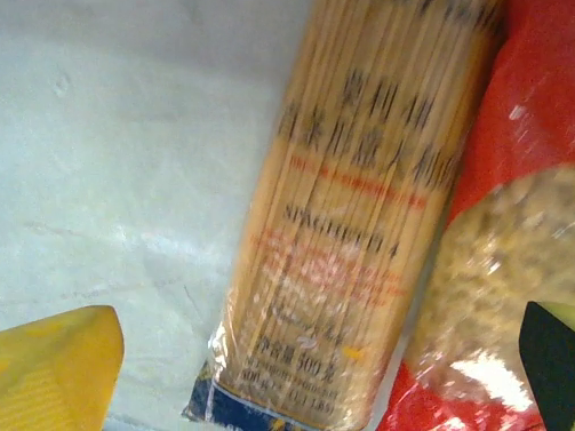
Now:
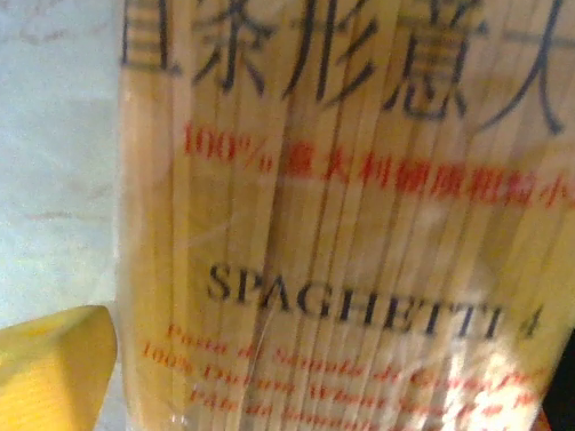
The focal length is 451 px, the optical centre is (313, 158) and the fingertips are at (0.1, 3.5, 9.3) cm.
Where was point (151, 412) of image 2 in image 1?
[243, 264]
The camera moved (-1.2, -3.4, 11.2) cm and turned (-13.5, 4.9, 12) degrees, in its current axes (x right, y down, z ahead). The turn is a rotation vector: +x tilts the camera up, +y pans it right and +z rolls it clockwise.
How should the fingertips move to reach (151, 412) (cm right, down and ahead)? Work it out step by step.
Match in image 1: (243, 264)
Lens distortion: small
Without the rotation = (243, 264) rotated by (13.5, -4.9, -12) degrees = (218, 173)
Shift in y = 173 - 412 = -239 px
Pixels from centre = 173 - 158 = 15 px
Depth = (focal length * move down - pixels from centre * move ahead) / shift = (451 * (-3.4) - 15 * 11.2) / (-239) = (-1533.4 - 168) / (-239) = -1701.4 / (-239) = 7.1 cm
Right of the camera = (x - centre x) * depth / focal length = (151 - 313) * 7.1 / 451 = -2.6 cm
Down from the camera = (y - centre y) * depth / focal length = (412 - 158) * 7.1 / 451 = 4.0 cm
Offset = (right, down, depth) - fingertips = (-2.6, 4.0, 7.1) - (0.1, 3.5, 9.3) = (-2.7, 0.5, -2.2) cm
If I closed now, would that point be between the fingertips? maybe
